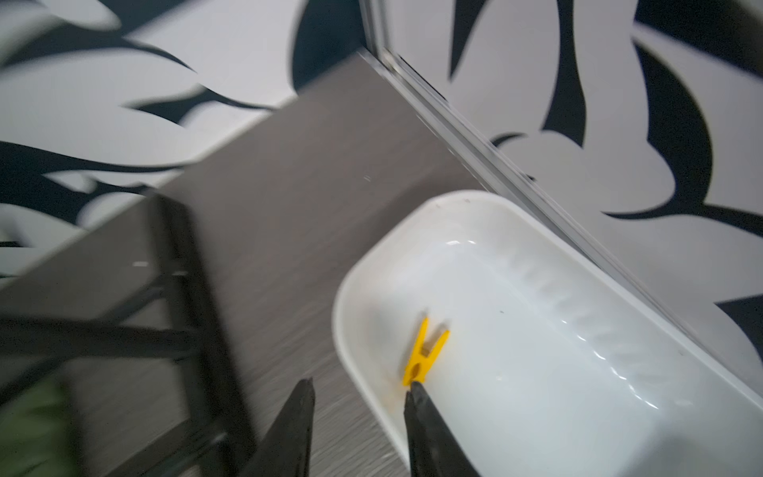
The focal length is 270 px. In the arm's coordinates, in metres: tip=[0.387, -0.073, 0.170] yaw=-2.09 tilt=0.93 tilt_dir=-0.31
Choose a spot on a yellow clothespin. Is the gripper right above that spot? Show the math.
Yellow clothespin: at (422, 360)
Going straight down, the gripper lands at: (416, 383)
Gap right in the picture ≈ 0.007 m
Gap up in the picture ≈ 0.016 m
Picture right, in the arm's axes = (cos(yaw), sin(yaw)) = (cos(-2.09), sin(-2.09)) = (-0.496, -0.868)
Picture up, in the arm's axes = (-sin(yaw), cos(yaw)) = (0.868, -0.496)
Move = gap right × picture right + gap up × picture up = 0.007 × (-0.496, -0.868) + 0.016 × (0.868, -0.496) = (0.010, -0.014) m
New position = tip + move = (0.387, -0.073) + (0.010, -0.014) = (0.397, -0.087) m
Distance to move = √(0.010² + (-0.014)²) = 0.017 m
Lined up (within 0.02 m)? 0.017 < 0.02, so yes
